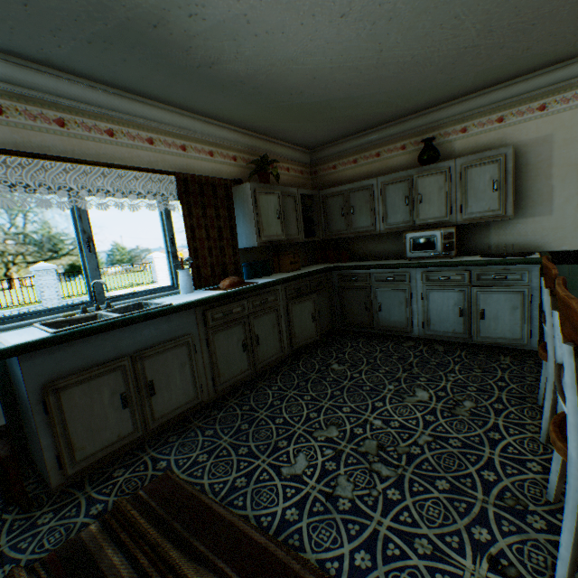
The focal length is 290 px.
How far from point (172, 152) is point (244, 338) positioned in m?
2.32

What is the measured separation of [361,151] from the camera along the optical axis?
485cm

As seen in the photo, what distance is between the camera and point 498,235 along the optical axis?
12.9 ft

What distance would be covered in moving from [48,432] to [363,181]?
462 centimetres

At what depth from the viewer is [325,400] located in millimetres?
2863

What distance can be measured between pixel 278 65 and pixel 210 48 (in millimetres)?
642

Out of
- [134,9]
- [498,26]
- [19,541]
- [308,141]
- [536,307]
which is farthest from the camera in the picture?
[308,141]

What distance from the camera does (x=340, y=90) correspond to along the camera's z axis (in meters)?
3.27

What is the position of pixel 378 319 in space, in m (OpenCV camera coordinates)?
(1.39, 0.47, 4.46)

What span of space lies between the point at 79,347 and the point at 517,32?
451 centimetres

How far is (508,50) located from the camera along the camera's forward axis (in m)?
2.84

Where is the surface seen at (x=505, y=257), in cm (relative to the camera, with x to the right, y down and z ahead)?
(260, -37, 347)

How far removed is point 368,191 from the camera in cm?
448

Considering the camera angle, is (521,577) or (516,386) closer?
(521,577)

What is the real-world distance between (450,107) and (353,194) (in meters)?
1.65

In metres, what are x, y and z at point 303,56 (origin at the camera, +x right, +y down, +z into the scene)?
(0.13, -2.09, 2.60)

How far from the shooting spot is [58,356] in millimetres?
1998

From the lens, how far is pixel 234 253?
13.0 ft

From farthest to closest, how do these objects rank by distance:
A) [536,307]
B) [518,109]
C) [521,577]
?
[518,109] > [536,307] > [521,577]

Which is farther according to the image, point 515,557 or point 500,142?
point 500,142

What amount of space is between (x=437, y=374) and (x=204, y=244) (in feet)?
10.1

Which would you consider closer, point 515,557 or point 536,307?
point 515,557

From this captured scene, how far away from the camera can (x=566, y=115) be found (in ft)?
10.9
